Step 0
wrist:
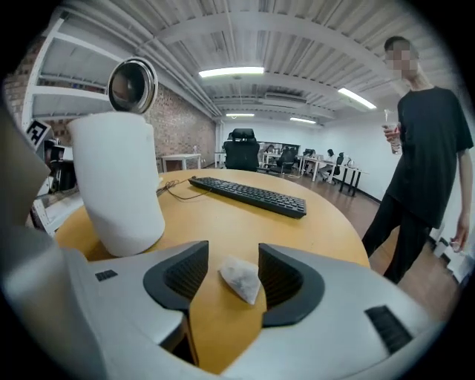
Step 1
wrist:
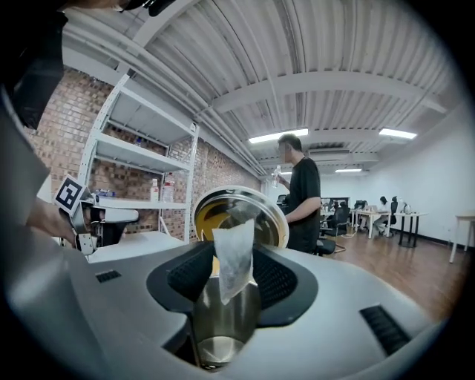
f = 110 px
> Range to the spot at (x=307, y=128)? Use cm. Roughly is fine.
159 cm
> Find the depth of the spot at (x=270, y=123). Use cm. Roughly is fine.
232 cm
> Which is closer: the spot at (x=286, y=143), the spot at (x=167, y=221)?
The spot at (x=286, y=143)
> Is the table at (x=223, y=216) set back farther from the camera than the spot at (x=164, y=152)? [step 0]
No
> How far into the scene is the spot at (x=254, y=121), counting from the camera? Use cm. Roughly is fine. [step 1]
230 cm
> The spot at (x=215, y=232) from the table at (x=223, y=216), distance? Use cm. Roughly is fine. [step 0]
6 cm
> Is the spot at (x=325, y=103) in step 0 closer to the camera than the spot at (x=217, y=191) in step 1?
No
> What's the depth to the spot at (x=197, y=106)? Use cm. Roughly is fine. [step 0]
309 cm
